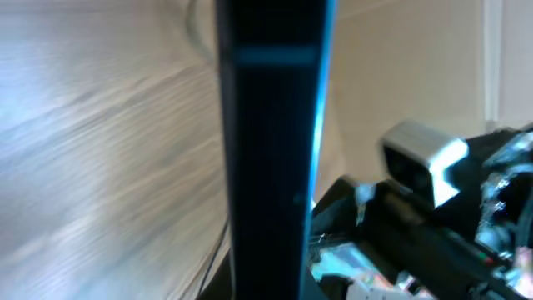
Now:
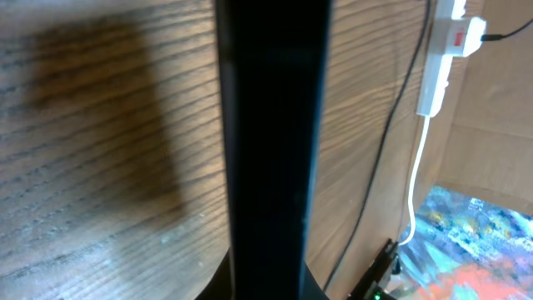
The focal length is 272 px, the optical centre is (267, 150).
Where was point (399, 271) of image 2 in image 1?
[320, 259]
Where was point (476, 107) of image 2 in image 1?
[350, 117]
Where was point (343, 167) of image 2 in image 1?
[210, 189]
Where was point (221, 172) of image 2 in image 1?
[102, 208]
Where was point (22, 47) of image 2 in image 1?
out of view
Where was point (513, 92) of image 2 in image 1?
[366, 101]
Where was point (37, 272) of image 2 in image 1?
out of view
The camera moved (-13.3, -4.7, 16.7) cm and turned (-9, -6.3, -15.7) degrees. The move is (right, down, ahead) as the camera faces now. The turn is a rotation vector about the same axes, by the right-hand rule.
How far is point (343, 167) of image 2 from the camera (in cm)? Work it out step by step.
Same point in image 1: (210, 189)
Lens distortion: small
Without the rotation = (210, 189) rotated by (9, 6.3, 15.7) degrees = (238, 134)
Shift in x = 238 − 343 = -105 px
Pixels from centre = 238 − 267 = -29 px
Depth = (focal length × move right − pixels from centre × move ahead) ÷ shift = (272 × (-13.3) − (-29) × 16.7) ÷ (-105) = (-3617.6 − (-484.3)) ÷ (-105) = -3133.3 ÷ (-105) = 29.8 cm
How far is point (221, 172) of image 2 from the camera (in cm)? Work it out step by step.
Same point in image 1: (102, 208)
Lens distortion: small
Without the rotation = (102, 208) rotated by (9, 6.3, 15.7) degrees = (138, 123)
Shift in x = 138 − 221 = -83 px
Pixels from centre = 138 − 267 = -129 px
Depth = (focal length × move right − pixels from centre × move ahead) ÷ shift = (272 × (-13.3) − (-129) × 16.7) ÷ (-83) = (-3617.6 − (-2154.3)) ÷ (-83) = -1463.3 ÷ (-83) = 17.6 cm
